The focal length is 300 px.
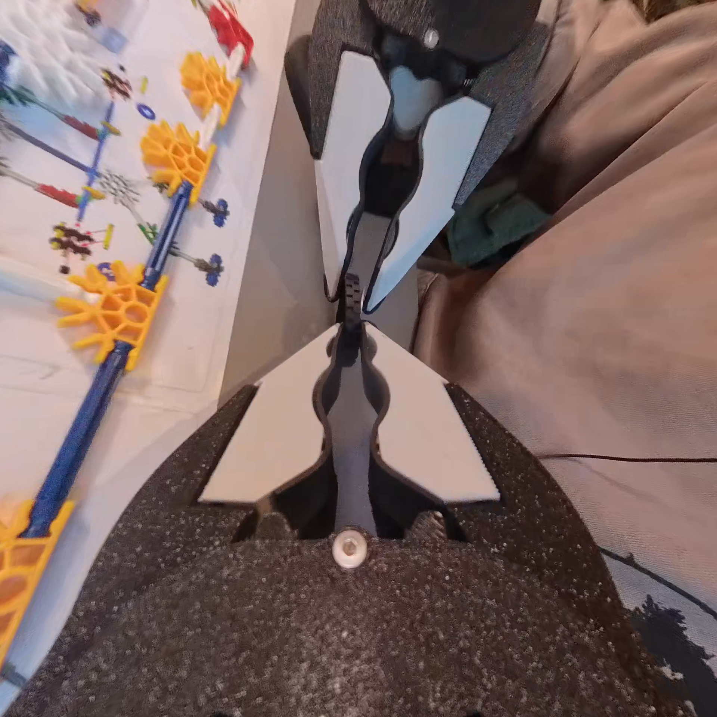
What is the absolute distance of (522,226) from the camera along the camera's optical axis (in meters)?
1.359

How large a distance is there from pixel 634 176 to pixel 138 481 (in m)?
0.330

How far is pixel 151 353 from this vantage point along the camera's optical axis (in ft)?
0.354

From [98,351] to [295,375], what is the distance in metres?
0.061

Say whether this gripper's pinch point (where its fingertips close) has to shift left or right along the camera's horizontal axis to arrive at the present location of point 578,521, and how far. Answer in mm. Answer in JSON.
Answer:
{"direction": "right", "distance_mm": 44}

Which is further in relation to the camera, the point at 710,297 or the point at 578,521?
the point at 710,297

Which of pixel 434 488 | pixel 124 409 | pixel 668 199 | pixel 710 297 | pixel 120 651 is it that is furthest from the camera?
pixel 668 199

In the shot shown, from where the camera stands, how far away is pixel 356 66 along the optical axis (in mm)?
125

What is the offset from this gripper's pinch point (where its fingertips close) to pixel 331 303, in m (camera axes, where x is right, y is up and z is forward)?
(-0.017, 0.019, 0.033)

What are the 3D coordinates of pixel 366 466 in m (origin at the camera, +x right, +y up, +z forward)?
(0.005, -0.063, 0.175)

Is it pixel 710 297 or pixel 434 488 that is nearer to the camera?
pixel 434 488

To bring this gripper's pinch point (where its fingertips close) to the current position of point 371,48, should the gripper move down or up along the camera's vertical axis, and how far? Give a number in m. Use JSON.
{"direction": "up", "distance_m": 0.113}

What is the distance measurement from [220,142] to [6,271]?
0.374ft

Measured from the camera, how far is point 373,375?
0.349 feet

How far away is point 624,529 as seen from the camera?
150 mm

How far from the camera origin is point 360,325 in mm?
138

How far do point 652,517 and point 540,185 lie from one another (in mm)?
315

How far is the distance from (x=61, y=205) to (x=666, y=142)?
1.148 ft

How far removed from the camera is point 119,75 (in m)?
0.122

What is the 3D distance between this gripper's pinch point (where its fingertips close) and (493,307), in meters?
0.122

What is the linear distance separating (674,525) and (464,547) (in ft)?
0.537

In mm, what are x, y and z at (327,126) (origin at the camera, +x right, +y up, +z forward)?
(-14, 102, 132)

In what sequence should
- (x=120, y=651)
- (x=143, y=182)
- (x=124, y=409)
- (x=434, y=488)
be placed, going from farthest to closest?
(x=143, y=182), (x=124, y=409), (x=434, y=488), (x=120, y=651)

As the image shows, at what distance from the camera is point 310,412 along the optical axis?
0.085 metres

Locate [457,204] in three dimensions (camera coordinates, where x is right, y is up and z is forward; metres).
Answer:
(0.046, 0.071, 0.140)

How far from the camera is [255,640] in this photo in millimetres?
42
